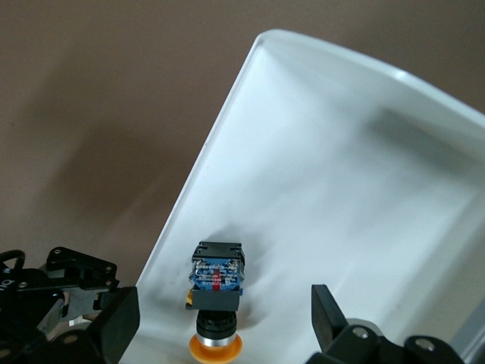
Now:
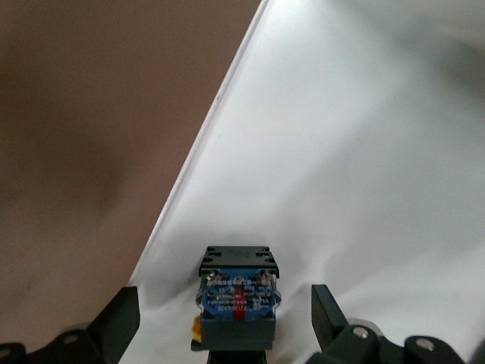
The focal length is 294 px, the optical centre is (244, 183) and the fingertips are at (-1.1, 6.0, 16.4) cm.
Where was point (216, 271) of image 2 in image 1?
[201, 260]
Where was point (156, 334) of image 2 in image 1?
[164, 298]
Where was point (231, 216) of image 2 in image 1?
[216, 222]
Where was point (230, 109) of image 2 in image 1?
[215, 150]
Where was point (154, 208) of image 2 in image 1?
[163, 213]
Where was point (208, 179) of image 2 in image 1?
[199, 197]
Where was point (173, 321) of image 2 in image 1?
[176, 290]
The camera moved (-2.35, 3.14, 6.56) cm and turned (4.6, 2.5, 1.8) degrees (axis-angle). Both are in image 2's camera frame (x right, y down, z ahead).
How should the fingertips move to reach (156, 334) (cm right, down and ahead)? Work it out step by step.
Same point in image 1: (164, 298)
Lens distortion: small
With the camera's turn undone = (164, 298) rotated by (-4.6, -2.5, -1.8) degrees = (151, 331)
Parallax in x = 151 - 156 = -5 px, too small to triangulate
Estimated depth: about 16.8 cm
Right of the camera: about -5.1 cm
Down from the camera: about 8.8 cm
From the fingertips = (right, down, depth) - fingertips = (-5.1, 8.8, 16.8) - (-1.1, 6.0, 16.4) = (-4.0, 2.8, 0.4) cm
Is that point where the fingertips would close? no
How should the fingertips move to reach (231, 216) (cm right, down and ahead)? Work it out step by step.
Same point in image 1: (216, 222)
Lens distortion: small
With the camera's turn undone = (216, 222) rotated by (-4.6, -2.5, -1.8) degrees = (204, 248)
Parallax in y = 248 - 216 = 32 px
Pixels from centre = 248 - 183 = 65 px
Depth = (focal length * move down - pixels from centre * move ahead) / parallax = (294 * 3.14 - 65 * 6.56) / 32 = (923.16 - 426.4) / 32 = 496.76 / 32 = 15.5 cm
Right of the camera = (x - centre x) * depth / focal length = (231 - 244) * 15.5 / 294 = -0.7 cm
Down from the camera = (y - centre y) * depth / focal length = (216 - 183) * 15.5 / 294 = 1.7 cm
From the fingertips = (right, down, depth) - fingertips = (-0.7, 1.7, 15.5) - (-1.1, 6.0, 16.4) = (0.4, -4.3, -0.9) cm
Is that point where the fingertips would close? no
